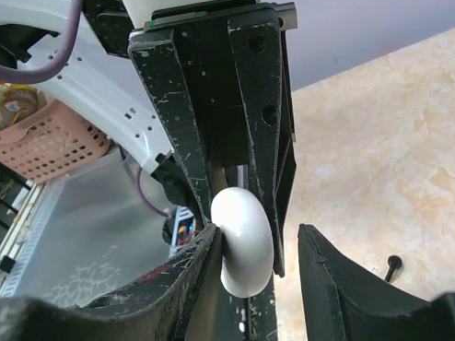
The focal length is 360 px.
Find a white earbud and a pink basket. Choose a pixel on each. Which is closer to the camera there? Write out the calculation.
White earbud: pixel (238, 213), depth ≈ 15.2 cm
Pink basket: pixel (49, 144), depth ≈ 81.1 cm
Comparison: 15.2 < 81.1
Closer: white earbud
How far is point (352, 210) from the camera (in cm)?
48.8
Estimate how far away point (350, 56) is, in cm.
73.9
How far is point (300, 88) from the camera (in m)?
0.782
